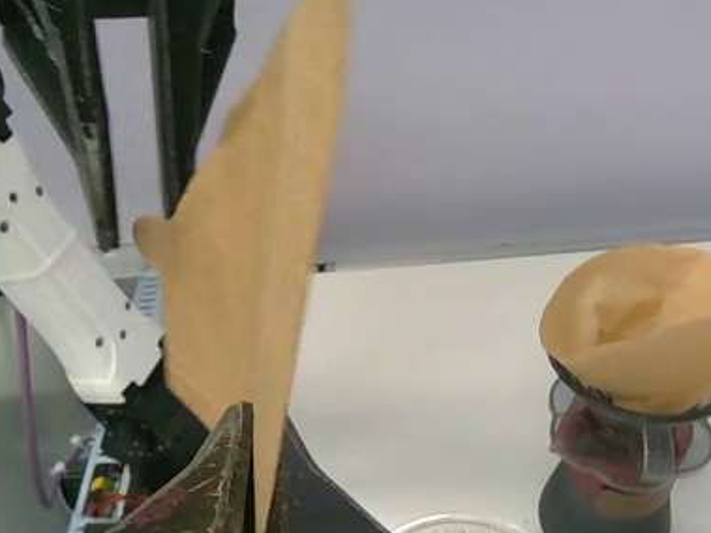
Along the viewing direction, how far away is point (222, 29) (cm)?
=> It's roughly 20.2cm from the lens.
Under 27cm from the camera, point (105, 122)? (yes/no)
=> Yes.
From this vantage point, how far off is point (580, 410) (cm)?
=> 46.0cm or so.
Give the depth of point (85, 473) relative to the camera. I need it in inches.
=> Maybe 24.9in.
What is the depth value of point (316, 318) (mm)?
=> The camera is 748mm from point (316, 318).
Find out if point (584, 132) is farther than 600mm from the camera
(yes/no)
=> Yes.
